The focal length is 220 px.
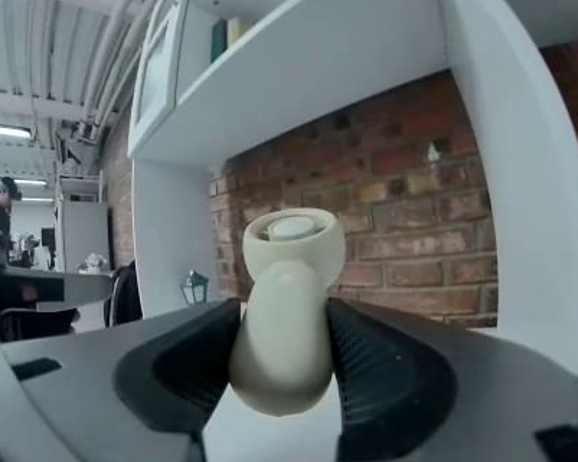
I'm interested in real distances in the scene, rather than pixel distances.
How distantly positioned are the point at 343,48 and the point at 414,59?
0.121m

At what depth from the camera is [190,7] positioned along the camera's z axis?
0.323 meters

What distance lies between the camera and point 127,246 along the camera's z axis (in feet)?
5.790

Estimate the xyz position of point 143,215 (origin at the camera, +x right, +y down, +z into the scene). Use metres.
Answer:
(-0.387, -0.033, 0.518)

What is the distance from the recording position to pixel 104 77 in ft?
4.848

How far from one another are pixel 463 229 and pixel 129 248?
225.4 cm

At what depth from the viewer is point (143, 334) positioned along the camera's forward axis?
6.2 cm

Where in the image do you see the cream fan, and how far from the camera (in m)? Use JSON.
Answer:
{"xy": [284, 254], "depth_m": 0.118}

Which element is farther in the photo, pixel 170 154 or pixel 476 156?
pixel 170 154

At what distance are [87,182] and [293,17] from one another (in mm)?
3630

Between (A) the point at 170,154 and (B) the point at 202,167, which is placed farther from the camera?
(B) the point at 202,167

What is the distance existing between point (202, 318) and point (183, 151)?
1.833ft

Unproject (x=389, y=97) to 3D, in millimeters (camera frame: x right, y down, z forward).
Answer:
(219, -280, 389)

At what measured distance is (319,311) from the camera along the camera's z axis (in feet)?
0.335

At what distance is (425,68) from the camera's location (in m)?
0.262

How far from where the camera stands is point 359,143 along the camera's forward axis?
447mm

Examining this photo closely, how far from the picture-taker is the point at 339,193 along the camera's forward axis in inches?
19.31

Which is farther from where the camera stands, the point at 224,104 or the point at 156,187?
the point at 156,187
